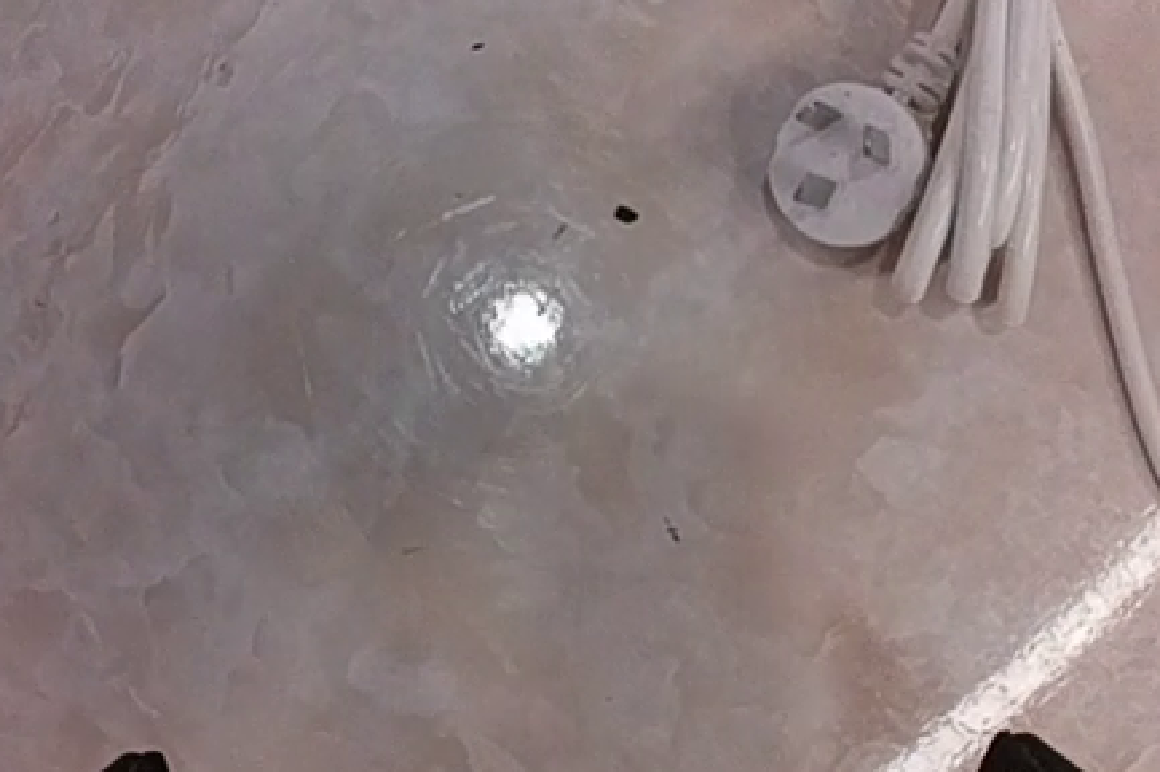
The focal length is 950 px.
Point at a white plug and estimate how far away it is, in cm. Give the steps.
Position in the image: (845, 170)
Endpoints: (779, 132), (911, 198)
Apparent size = √((911 − 779)² + (198 − 132)²) = 148 px
True size ≈ 3.1 cm
Depth = focal length × true size ÷ apparent size = 950 × 3.1 ÷ 148 = 19.9 cm
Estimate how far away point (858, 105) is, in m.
0.187
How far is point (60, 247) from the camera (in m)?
0.220
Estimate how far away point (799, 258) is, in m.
0.214
